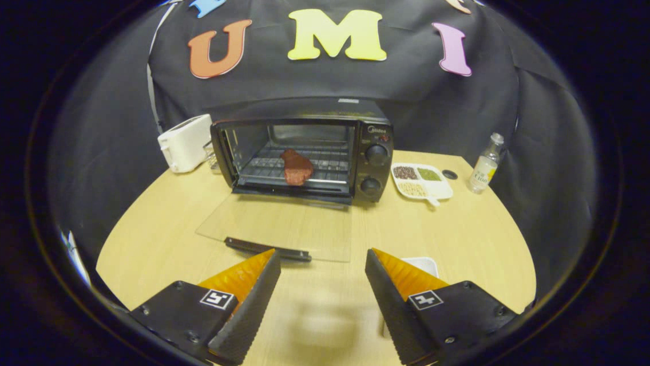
Give me the depth of the spot at pixel (377, 312). Measure in cm.
18.2

How far into the scene is the spot at pixel (342, 227), counting from the camera? Measure in cm.
33.6

How far from the camera would you say the spot at pixel (403, 81) is? Measure in cm.
53.7

